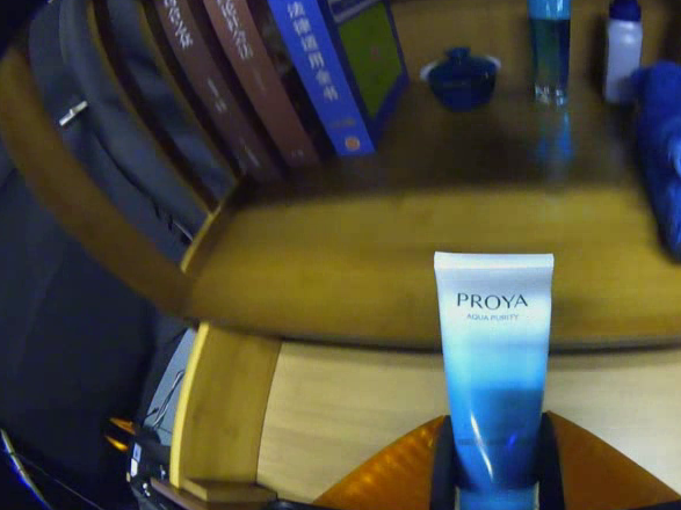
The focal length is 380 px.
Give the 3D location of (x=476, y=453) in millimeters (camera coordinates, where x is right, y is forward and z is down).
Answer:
(41, 110, 81)

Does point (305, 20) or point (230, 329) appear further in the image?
point (230, 329)

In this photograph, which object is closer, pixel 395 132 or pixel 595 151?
pixel 595 151

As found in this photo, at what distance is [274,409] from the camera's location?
344 mm

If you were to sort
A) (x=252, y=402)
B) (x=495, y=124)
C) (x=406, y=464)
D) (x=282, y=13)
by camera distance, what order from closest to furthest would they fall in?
1. (x=406, y=464)
2. (x=282, y=13)
3. (x=495, y=124)
4. (x=252, y=402)

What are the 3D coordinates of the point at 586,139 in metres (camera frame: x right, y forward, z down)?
(0.186, 0.243, -0.111)

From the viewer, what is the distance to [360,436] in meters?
0.29

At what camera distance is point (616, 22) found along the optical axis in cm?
19.4

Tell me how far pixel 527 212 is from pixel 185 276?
27.0 centimetres

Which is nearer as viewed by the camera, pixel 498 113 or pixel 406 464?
pixel 406 464

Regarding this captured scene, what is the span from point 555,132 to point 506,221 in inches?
4.69

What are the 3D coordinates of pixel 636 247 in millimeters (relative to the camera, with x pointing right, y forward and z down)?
(167, 170, -7)

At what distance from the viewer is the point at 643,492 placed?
52 millimetres

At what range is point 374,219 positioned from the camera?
0.28 m

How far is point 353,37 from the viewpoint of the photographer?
27.5cm

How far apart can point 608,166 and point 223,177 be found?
33.2 centimetres

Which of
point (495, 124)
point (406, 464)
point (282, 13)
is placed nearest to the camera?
point (406, 464)

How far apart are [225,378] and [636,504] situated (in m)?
0.32

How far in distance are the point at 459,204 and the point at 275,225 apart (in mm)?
153

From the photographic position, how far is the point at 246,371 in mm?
335

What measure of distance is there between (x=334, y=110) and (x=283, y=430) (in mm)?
326

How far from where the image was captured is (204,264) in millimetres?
322

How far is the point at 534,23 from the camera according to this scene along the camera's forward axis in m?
0.23
